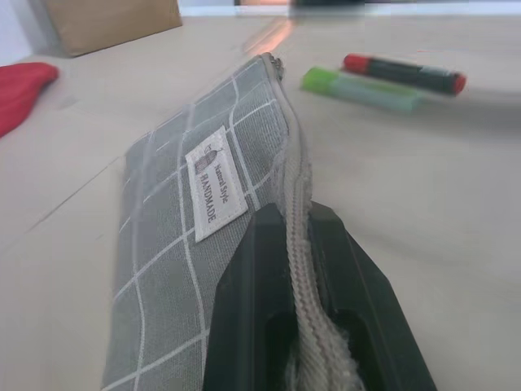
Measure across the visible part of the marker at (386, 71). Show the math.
Actual size ≈ 12.5 cm
Opposite edges: (343, 63), (464, 86)
Size in the image = √((464 - 343)² + (86 - 63)²) = 123 px
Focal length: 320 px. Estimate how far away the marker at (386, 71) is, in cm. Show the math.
Distance from the camera = focal length · actual size / size in the image = 320 · 12.5 / 123 = 32.5 cm
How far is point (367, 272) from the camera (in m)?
0.063
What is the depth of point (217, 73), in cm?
39.6
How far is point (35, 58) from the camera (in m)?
0.559
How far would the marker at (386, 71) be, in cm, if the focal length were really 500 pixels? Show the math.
Distance from the camera = focal length · actual size / size in the image = 500 · 12.5 / 123 = 50.8 cm
